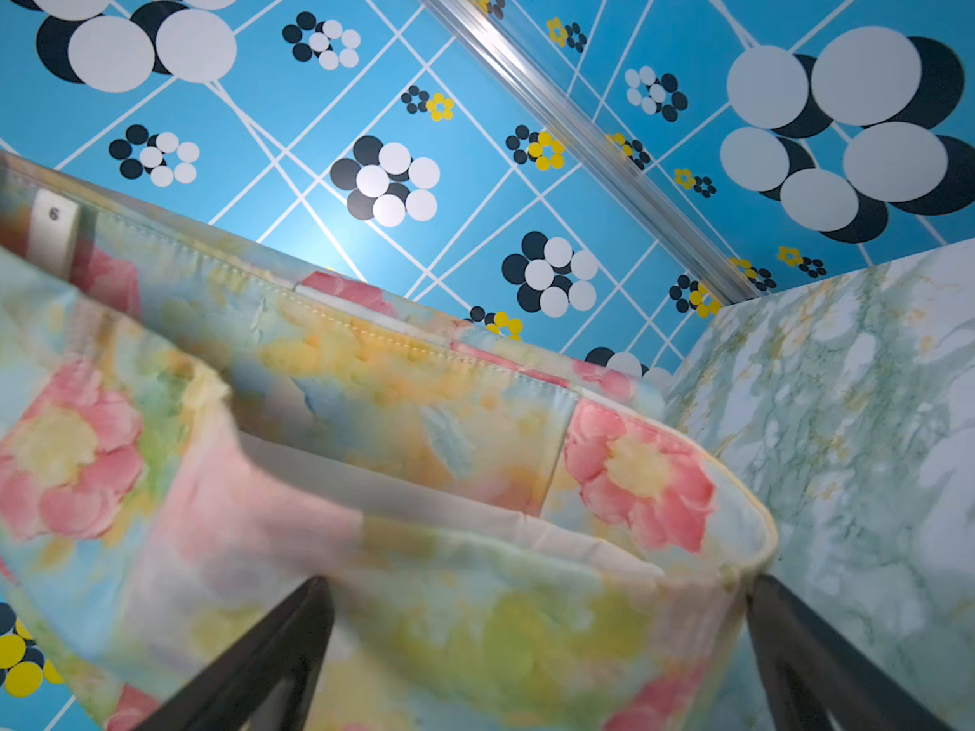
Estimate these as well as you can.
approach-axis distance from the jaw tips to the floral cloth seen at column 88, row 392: 4.5 centimetres
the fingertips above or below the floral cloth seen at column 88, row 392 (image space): Below
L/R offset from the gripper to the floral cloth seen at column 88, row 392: 13.0 centimetres left
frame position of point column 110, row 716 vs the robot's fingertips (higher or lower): Lower
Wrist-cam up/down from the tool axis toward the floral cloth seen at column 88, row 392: Up
